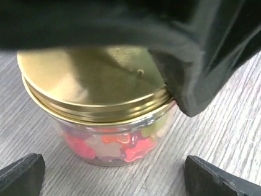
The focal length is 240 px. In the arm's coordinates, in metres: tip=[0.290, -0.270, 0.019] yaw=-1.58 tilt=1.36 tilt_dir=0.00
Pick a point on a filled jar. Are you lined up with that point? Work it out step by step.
Filled jar: at (114, 142)
Spot straight below the gripper: (114, 158)
Error right in the picture ~ 0.002 m
Error up in the picture ~ -0.004 m
Picture right, in the arm's axes = (cos(yaw), sin(yaw)) = (cos(-1.58), sin(-1.58)) = (-0.009, -1.000)
Picture up, in the arm's axes = (-sin(yaw), cos(yaw)) = (1.000, -0.009)
Move = error right * picture right + error up * picture up = 0.002 * (-0.009, -1.000) + (-0.004) * (1.000, -0.009) = (-0.004, -0.002) m
Goal = tip + move = (0.290, -0.270) + (-0.004, -0.002) = (0.286, -0.272) m
Length of the move = sqrt((-0.004)**2 + (-0.002)**2) = 0.004 m
Lined up (within 0.02 m)? 0.004 < 0.02, so yes
